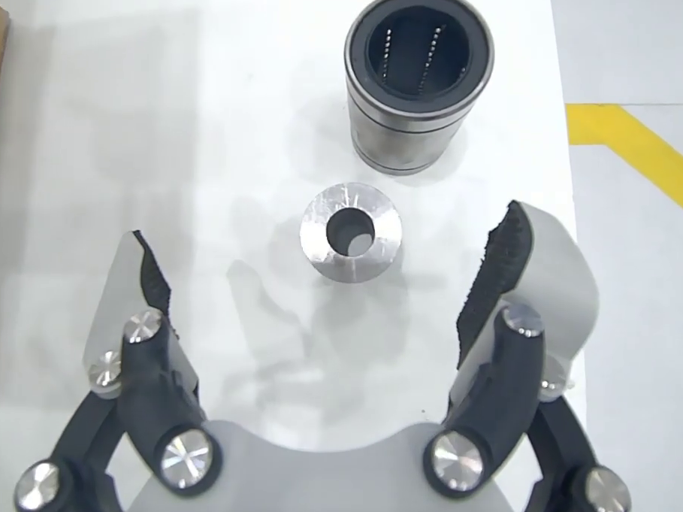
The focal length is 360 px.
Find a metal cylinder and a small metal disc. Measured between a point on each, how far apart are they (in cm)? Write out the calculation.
Metal cylinder: at (419, 53), depth ≈ 14.4 cm
Small metal disc: at (349, 226), depth ≈ 14.5 cm
Difference across the image ≈ 7.7 cm
Depth difference = 14.5 − 14.4 = 0.1 cm
Straight-line distance = √(difference across the image² + depth difference²) = √(7.7² + 0.1²) = 7.7 cm
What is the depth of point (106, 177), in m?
0.199
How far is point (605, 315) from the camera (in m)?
0.694
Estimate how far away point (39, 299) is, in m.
0.191
